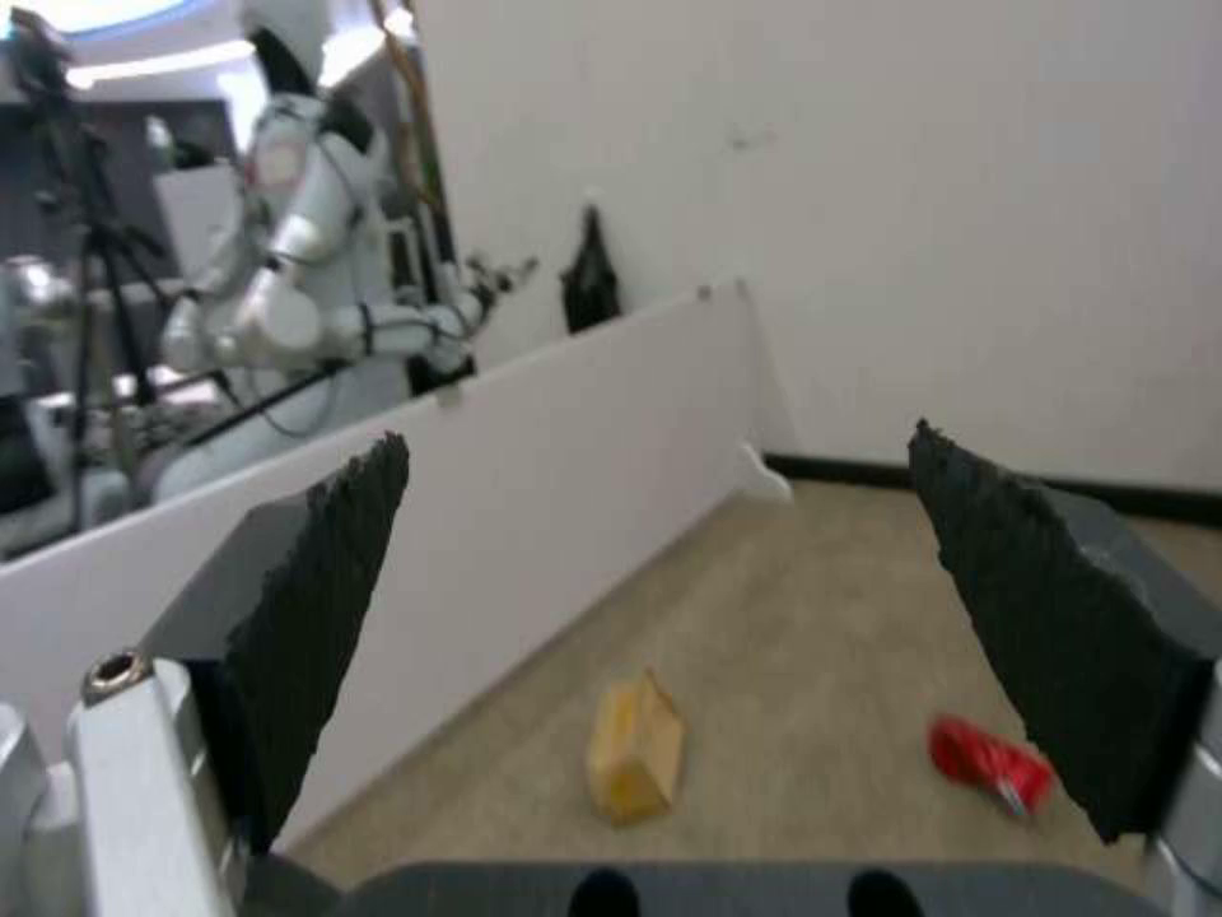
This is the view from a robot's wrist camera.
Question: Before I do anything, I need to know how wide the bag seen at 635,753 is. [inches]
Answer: Maybe 5.2 inches.

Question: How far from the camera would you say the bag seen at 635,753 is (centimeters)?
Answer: That's 79.0 centimeters.

